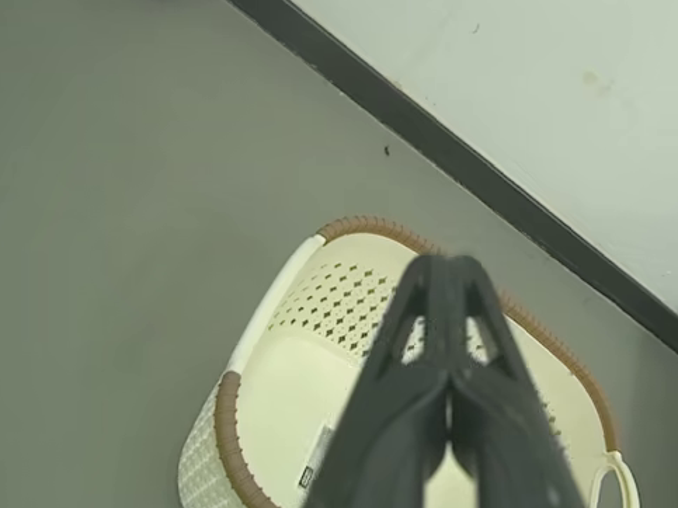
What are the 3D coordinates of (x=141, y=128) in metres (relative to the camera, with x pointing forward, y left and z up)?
(0.622, 0.169, 0.109)

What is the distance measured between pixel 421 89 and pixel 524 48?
0.125 metres

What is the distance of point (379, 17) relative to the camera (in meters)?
0.703

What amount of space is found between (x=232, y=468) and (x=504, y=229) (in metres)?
0.511

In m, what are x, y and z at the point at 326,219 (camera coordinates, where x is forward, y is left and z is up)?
(0.670, 0.010, 0.033)

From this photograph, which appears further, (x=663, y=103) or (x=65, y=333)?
(x=663, y=103)

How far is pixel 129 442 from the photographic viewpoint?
49.3 centimetres

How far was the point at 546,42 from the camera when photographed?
0.646m

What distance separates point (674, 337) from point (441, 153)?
1.258 feet

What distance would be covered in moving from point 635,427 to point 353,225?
1.530ft

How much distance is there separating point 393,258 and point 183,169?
22.1cm

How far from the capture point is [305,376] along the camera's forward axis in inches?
22.70

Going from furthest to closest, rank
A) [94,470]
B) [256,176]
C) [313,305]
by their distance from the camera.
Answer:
1. [256,176]
2. [313,305]
3. [94,470]

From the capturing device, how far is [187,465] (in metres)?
0.473

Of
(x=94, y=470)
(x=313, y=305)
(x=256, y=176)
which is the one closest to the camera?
(x=94, y=470)

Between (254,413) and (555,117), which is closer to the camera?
(254,413)

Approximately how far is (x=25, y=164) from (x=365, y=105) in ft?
1.175

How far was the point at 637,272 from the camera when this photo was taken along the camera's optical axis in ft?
2.576

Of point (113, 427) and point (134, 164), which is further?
point (134, 164)

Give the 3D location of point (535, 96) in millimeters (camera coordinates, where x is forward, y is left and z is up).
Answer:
(689, -205, 165)

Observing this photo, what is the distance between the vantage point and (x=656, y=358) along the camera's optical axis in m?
0.816

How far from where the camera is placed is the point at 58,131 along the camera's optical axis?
583 millimetres

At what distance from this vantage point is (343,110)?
0.761 m
